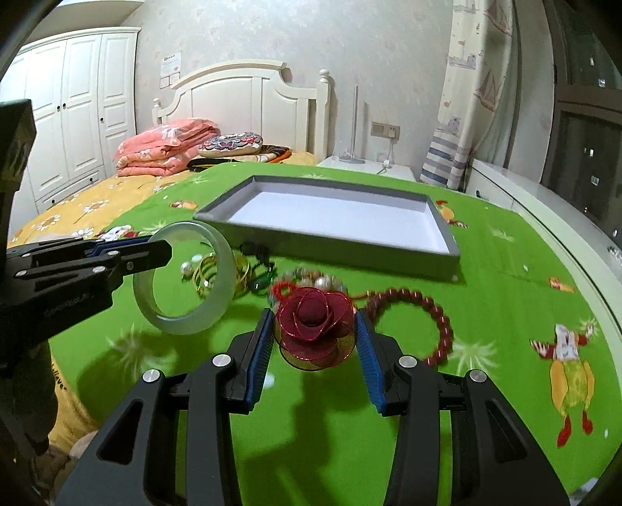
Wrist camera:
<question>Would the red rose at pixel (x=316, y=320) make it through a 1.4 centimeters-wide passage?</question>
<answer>no</answer>
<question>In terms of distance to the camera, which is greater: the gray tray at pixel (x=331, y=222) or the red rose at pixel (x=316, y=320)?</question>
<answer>the gray tray</answer>
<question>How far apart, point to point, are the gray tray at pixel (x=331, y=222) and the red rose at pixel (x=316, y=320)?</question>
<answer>21.6 centimeters</answer>
